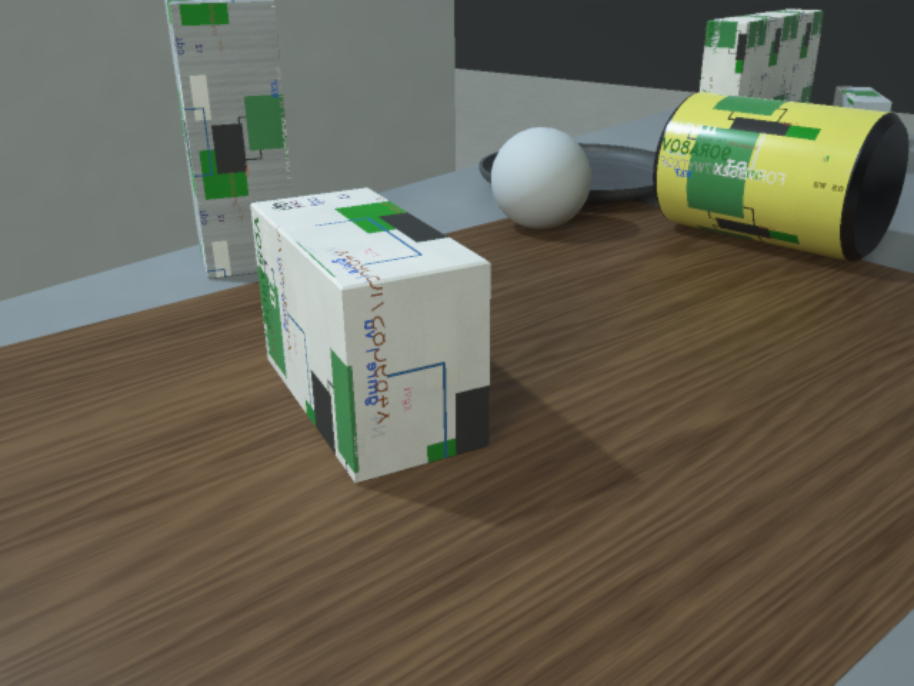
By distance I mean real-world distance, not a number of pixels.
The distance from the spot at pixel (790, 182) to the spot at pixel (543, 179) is 12.4cm.
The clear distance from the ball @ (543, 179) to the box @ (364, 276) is 14.6cm.
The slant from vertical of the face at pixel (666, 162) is 8°.
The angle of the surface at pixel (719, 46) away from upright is 0°.
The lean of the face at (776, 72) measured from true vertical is 0°.
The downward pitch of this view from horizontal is 25°.
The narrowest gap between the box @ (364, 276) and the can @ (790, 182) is 19.7cm.
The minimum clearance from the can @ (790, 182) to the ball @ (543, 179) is 3.4cm.
